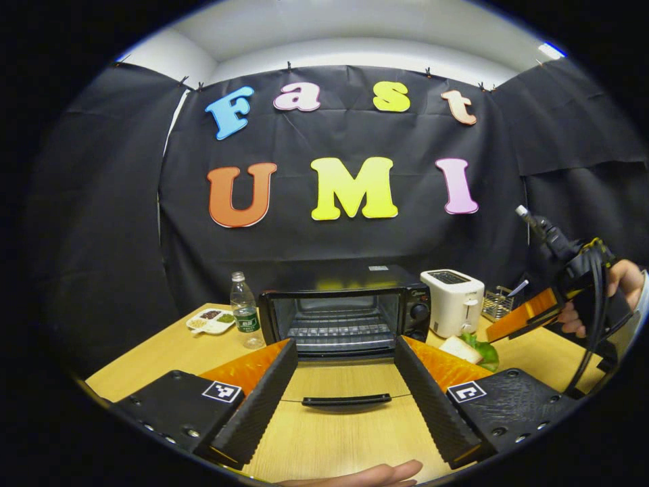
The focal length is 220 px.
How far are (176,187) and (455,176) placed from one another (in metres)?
1.227

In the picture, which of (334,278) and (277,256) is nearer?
(334,278)

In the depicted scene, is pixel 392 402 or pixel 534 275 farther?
pixel 534 275

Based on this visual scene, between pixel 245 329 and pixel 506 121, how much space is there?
1.454 meters

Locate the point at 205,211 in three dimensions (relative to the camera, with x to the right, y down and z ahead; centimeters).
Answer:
(-50.5, -15.4, 80.8)

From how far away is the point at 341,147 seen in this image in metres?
0.839

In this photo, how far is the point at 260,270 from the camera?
835 mm

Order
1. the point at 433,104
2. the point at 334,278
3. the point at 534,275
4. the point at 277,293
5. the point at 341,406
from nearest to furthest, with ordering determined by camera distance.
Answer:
the point at 341,406 → the point at 277,293 → the point at 334,278 → the point at 534,275 → the point at 433,104

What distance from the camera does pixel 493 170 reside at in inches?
27.76

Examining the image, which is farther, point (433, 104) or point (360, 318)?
point (433, 104)

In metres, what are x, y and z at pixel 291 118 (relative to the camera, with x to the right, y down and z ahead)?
(-0.169, -0.650, 0.830)

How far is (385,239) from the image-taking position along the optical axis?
822mm

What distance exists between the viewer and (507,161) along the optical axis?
2.158 ft

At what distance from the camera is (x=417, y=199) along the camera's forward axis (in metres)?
0.818

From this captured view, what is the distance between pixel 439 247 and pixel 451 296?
1.478 feet

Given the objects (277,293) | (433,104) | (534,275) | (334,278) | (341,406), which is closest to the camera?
(341,406)

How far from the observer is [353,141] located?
837 mm

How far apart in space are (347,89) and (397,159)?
20.33 inches

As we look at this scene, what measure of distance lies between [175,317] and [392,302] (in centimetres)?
92.5

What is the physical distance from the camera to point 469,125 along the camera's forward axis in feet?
2.373

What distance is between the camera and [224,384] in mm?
70

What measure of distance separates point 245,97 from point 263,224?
77.7 cm

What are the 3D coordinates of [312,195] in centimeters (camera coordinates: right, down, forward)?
(-5.0, -21.5, 84.2)
